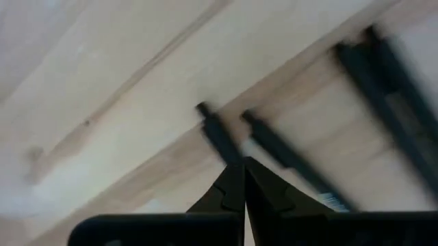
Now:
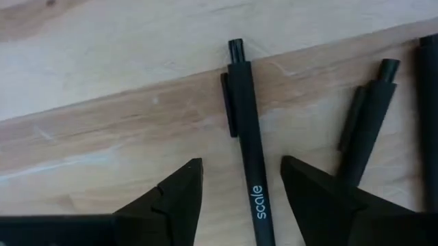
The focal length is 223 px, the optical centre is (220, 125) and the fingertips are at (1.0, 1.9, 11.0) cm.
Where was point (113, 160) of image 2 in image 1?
[158, 205]
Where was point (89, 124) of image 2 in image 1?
[138, 186]
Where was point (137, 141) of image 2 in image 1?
[169, 188]
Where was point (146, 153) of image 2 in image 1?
[176, 194]
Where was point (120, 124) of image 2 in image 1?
[155, 181]
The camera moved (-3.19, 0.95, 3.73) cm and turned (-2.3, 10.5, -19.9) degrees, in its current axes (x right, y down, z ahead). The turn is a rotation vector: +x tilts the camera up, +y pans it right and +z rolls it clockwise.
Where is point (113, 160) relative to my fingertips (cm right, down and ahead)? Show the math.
In image 1: (158, 205)
Lens distortion: small
With the camera's turn undone = (158, 205) rotated by (2.3, -10.5, 19.9) degrees = (88, 166)
Parallax in x = 88 − 113 = -25 px
Pixels from centre = 88 − 220 = -132 px
Depth = (focal length × move right − pixels from centre × move ahead) / parallax = (223 × (-3.19) − (-132) × 3.73) / (-25) = (-711.37 − (-492.36)) / (-25) = -219.01 / (-25) = 8.8 cm
Right of the camera = (x − centre x) × depth / focal length = (113 − 220) × 8.8 / 223 = -4.2 cm
Down from the camera = (y − centre y) × depth / focal length = (160 − 125) × 8.8 / 223 = 1.4 cm
Offset = (right, down, depth) − fingertips = (-4.2, 1.4, 8.8) − (1.0, 1.9, 11.0) = (-5.2, -0.5, -2.2) cm
Between the fingers? no
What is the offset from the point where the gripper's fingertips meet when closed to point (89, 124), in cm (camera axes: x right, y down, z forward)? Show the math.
In image 1: (138, 186)
Lens distortion: small, but the parallax is too slight for a reliable depth
Estimated depth ≈ 9.1 cm
Right of the camera = (x − centre x) × depth / focal length = (89 − 220) × 9.1 / 223 = -5.3 cm
Down from the camera = (y − centre y) × depth / focal length = (124 − 125) × 9.1 / 223 = 0.0 cm
Offset = (right, down, depth) − fingertips = (-5.3, 0.0, 9.1) − (1.0, 1.9, 11.0) = (-6.3, -1.9, -1.9) cm
Between the fingers? no
